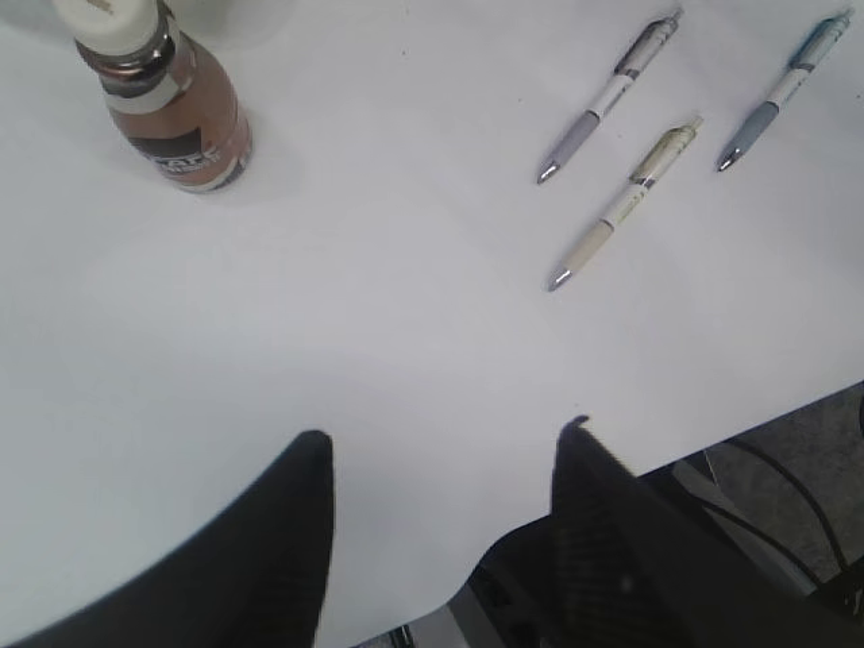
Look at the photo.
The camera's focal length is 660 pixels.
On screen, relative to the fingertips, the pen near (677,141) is higher.
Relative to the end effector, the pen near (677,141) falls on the right.
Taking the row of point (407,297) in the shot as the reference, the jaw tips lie below it.
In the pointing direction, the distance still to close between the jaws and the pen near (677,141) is 33 centimeters.
